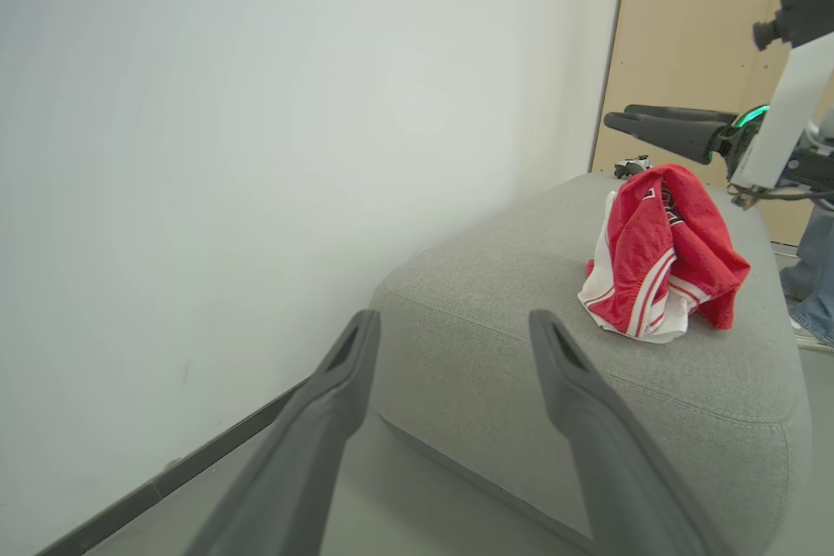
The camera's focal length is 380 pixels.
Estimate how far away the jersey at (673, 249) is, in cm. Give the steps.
Physical span ≈ 18.3 cm
Edges: (646, 340), (695, 178)
Span in the image = √((695 - 646)² + (340 - 178)²) = 169 px
Depth = focal length × physical span / span in the image = 380 × 18.3 / 169 = 41.1 cm
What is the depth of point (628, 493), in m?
0.061
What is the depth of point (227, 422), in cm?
69.5
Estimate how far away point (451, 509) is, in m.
0.628
